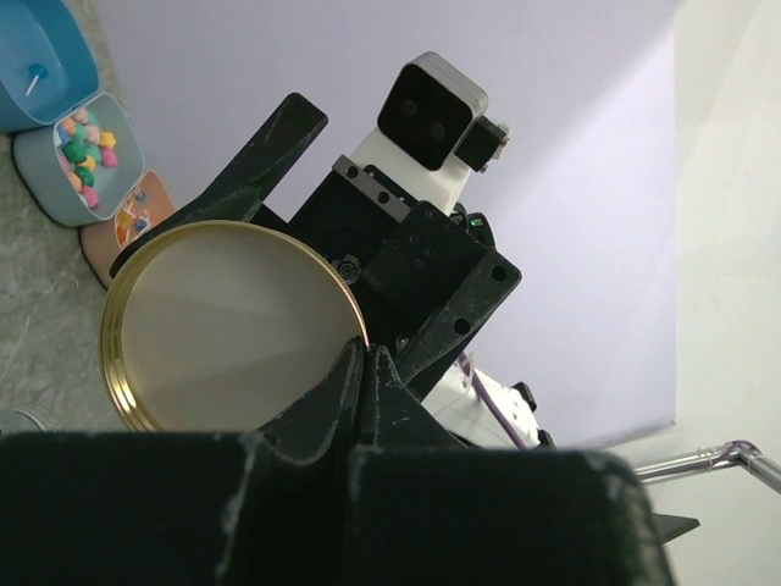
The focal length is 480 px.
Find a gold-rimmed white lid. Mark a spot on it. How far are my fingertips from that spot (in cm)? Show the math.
Where the fingertips would meet: pixel (369, 353), depth ≈ 14.9 cm
Gold-rimmed white lid: pixel (228, 318), depth ≈ 15.0 cm
Forward = object depth - fingertip depth = 15.0 - 14.9 = 0.1 cm
Right of the fingertips ≈ -4.4 cm
Down from the fingertips ≈ -1.1 cm
Straight-line distance = √(forward² + right² + down²) = √(0.1² + (-4.4)² + (-1.1)²) = 4.5 cm
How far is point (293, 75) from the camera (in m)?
0.73
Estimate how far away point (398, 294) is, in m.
0.23
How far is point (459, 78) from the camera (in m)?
0.23
